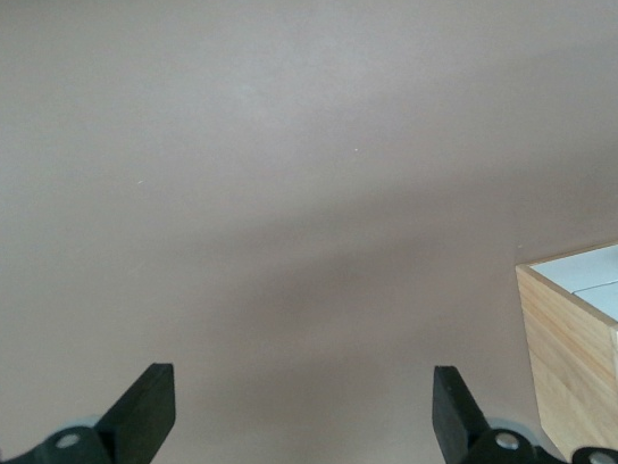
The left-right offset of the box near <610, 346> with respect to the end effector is 10.6 in to the right.
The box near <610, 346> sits 16.0 in from the camera.
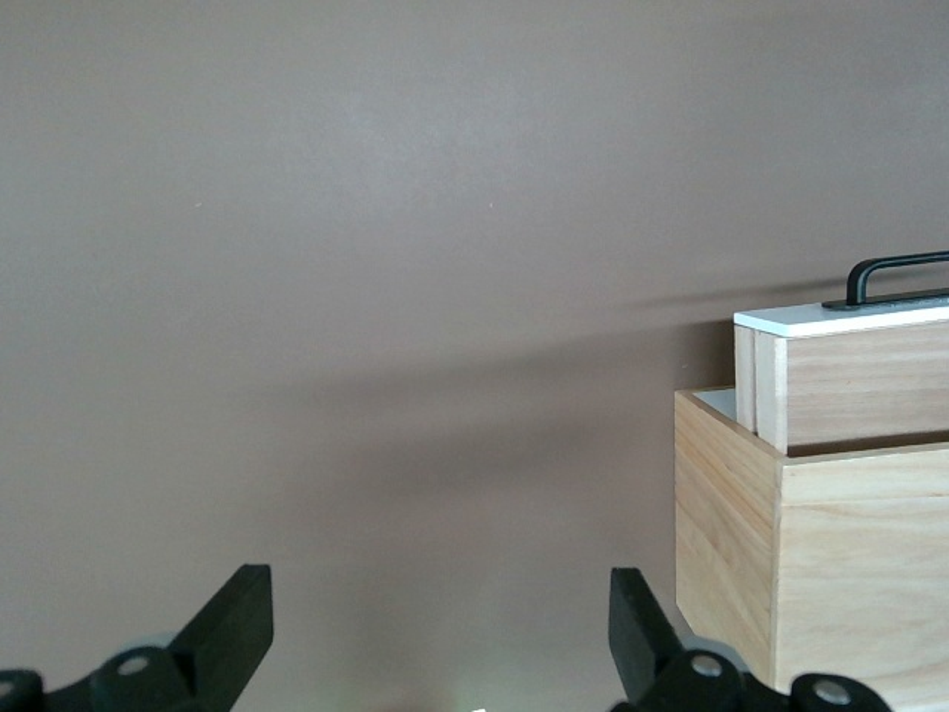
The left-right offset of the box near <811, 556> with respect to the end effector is 10.0 in to the right.
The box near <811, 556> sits 16.5 in from the camera.
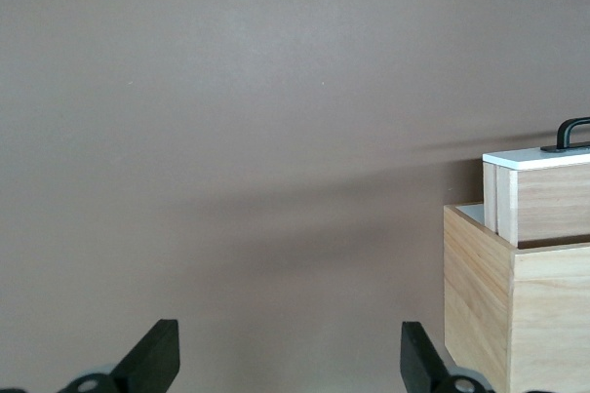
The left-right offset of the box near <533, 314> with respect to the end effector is 10.0 in to the right.
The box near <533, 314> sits 16.5 in from the camera.
